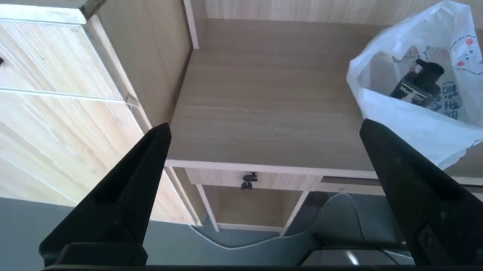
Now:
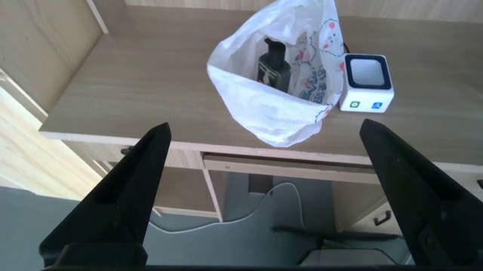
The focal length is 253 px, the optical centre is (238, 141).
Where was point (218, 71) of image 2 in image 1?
[376, 95]
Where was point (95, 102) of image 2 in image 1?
[212, 125]
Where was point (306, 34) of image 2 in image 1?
[416, 48]
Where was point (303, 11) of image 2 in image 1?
[423, 26]
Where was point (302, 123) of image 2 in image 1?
[459, 147]
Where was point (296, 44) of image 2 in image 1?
[403, 59]
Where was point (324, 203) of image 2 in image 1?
[382, 214]
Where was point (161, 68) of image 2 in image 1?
[268, 87]
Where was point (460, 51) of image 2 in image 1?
out of view
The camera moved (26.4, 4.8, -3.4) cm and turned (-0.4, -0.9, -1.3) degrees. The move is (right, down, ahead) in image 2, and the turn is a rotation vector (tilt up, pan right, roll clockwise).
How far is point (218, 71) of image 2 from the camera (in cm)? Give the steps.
Same point in image 1: (376, 95)
Lens distortion: small
Corrected for the turn = (376, 95) rotated by (0.4, 0.9, 1.3) degrees = (382, 96)
Parallax in x = 382 − 218 = 164 px
Pixels from centre = 382 − 238 = 144 px
Depth = (focal length × move right − pixels from centre × move ahead) ÷ parallax = (253 × 26.4 − 144 × (-3.4)) ÷ 164 = (6679.2 − (-489.6)) ÷ 164 = 7168.8 ÷ 164 = 43.7 cm
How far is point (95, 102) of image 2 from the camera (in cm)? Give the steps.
Same point in image 1: (212, 125)
Lens distortion: small
Corrected for the turn = (212, 125) rotated by (0.4, 0.9, 1.3) degrees = (216, 123)
Parallax in x = 216 − 95 = 121 px
Pixels from centre = 216 − 238 = -22 px
Depth = (focal length × move right − pixels from centre × move ahead) ÷ parallax = (253 × 26.4 − (-22) × (-3.4)) ÷ 121 = (6679.2 − 74.8) ÷ 121 = 6604.4 ÷ 121 = 54.6 cm
